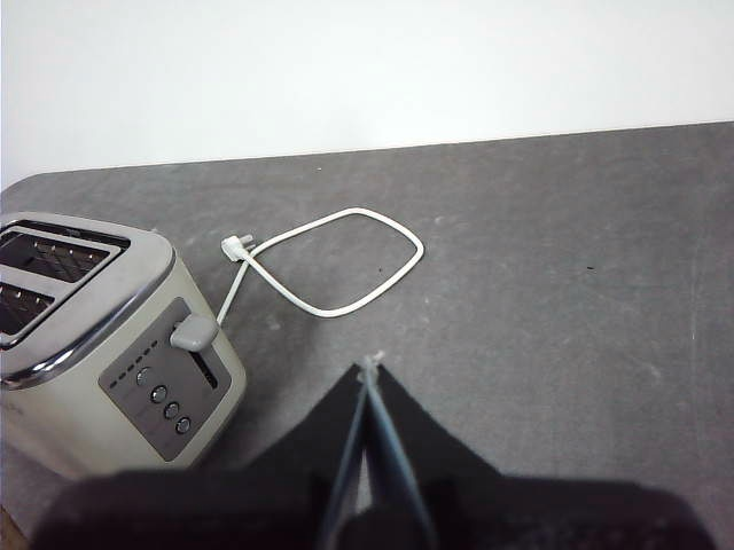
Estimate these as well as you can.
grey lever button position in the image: (195,332)
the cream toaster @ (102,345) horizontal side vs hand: Left
